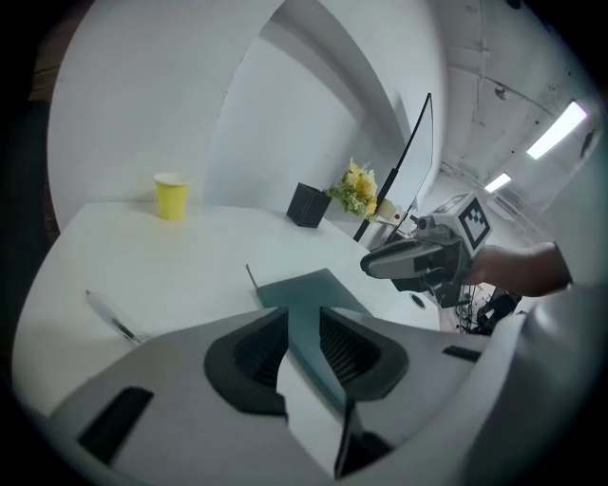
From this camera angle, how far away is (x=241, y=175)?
0.51 m

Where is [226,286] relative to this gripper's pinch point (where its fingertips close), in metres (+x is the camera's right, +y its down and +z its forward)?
(-0.112, 0.010, 0.065)

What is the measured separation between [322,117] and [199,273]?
2.510ft

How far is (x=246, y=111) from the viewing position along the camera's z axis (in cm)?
37.3

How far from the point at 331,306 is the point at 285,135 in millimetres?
630

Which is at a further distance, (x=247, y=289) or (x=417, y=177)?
(x=417, y=177)

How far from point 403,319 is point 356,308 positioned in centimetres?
14.5

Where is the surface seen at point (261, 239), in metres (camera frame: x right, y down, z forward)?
(-0.091, 0.000, 0.306)

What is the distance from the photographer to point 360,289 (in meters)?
0.29

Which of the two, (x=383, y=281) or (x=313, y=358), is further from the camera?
(x=383, y=281)

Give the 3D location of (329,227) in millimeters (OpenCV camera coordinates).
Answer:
(106, -51, 576)

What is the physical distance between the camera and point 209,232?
250mm

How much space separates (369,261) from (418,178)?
5.070ft

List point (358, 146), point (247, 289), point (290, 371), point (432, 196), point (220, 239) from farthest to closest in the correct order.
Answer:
point (432, 196)
point (358, 146)
point (220, 239)
point (247, 289)
point (290, 371)

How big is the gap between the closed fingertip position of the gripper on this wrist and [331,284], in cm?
14.6

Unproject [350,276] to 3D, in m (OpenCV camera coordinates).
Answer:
(0.110, 0.087, 0.322)

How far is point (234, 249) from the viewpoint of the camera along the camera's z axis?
0.24 m

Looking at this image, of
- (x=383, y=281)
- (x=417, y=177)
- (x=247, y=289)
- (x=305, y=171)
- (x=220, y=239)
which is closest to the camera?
(x=247, y=289)

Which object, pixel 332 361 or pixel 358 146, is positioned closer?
pixel 332 361

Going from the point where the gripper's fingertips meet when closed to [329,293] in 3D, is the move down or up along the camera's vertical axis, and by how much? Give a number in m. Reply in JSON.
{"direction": "down", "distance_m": 0.036}

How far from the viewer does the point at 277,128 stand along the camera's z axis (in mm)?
478

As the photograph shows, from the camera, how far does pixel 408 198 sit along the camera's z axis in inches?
49.74

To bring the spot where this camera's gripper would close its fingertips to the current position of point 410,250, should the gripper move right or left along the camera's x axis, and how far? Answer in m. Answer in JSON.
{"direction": "right", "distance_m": 0.138}

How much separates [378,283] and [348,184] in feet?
0.97

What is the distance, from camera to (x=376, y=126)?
778mm

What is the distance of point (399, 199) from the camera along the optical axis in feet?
3.41

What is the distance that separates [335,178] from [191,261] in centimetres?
88.1
